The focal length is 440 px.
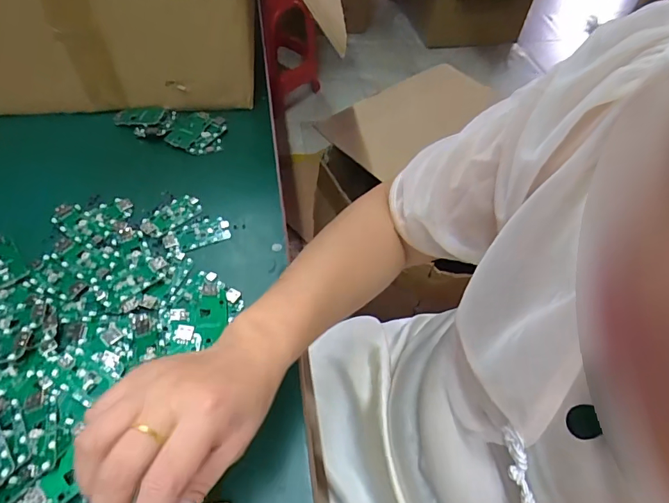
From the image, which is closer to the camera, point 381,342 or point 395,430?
point 395,430

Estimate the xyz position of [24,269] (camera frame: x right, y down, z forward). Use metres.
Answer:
(-0.283, 0.017, 0.406)

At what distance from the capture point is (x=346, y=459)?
477 mm

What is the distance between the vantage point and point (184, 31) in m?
0.48

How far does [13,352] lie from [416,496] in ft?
1.15

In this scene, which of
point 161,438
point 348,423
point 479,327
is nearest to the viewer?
point 161,438

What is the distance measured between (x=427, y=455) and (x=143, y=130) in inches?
18.38

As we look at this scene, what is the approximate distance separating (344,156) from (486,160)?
52.4 cm

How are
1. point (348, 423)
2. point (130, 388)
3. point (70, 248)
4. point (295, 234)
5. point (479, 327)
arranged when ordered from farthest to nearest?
point (295, 234) > point (348, 423) > point (70, 248) > point (479, 327) > point (130, 388)

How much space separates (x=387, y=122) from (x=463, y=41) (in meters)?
1.54

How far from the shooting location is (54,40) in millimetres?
475

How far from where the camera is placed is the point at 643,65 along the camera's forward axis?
0.699 ft

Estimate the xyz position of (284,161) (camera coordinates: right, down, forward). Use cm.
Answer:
(-18.2, -32.6, 160.7)

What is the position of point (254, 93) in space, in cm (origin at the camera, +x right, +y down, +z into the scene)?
(-10.4, -20.3, 57.3)

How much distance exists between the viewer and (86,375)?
34.1cm

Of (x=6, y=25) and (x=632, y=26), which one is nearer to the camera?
(x=632, y=26)

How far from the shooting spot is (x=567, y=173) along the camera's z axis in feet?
0.77

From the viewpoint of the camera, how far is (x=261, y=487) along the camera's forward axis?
0.32 m

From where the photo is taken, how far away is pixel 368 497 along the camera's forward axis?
0.45 meters

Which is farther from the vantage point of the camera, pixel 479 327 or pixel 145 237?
pixel 145 237

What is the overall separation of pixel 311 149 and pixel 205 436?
149.5cm

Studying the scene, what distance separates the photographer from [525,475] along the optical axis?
10.75 inches

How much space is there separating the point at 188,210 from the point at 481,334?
1.063 ft
